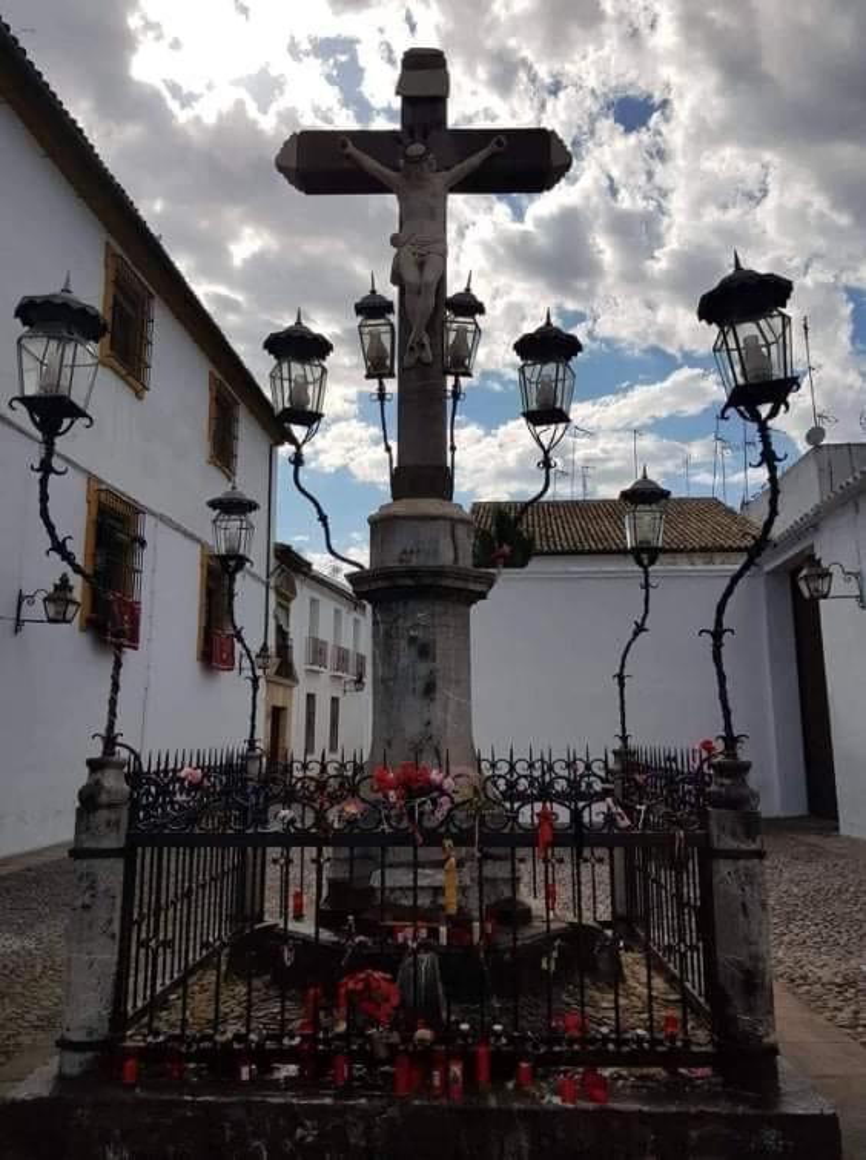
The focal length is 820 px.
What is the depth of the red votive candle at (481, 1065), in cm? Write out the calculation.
Endpoints: (482, 1042), (481, 1089)
True size ≈ 15.9 cm
Size in the image = sqrt((482 - 481)^2 + (1089 - 1042)^2) = 47 px
Depth = focal length * true size / size in the image = 820 * 15.9 / 47 = 277.4 cm
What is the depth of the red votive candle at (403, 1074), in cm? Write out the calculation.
Endpoints: (402, 1051), (402, 1096)
True size ≈ 15.0 cm
Size in the image = 1096 - 1051 = 45 px
Depth = focal length * true size / size in the image = 820 * 15.0 / 45 = 273.3 cm
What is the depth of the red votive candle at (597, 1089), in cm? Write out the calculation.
Endpoints: (595, 1069), (595, 1103)
True size ≈ 11.2 cm
Size in the image = 1103 - 1069 = 34 px
Depth = focal length * true size / size in the image = 820 * 11.2 / 34 = 270.1 cm
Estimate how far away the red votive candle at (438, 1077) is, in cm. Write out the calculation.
Endpoints: (438, 1050), (438, 1098)
True size ≈ 16.1 cm
Size in the image = 1098 - 1050 = 48 px
Depth = focal length * true size / size in the image = 820 * 16.1 / 48 = 275.0 cm
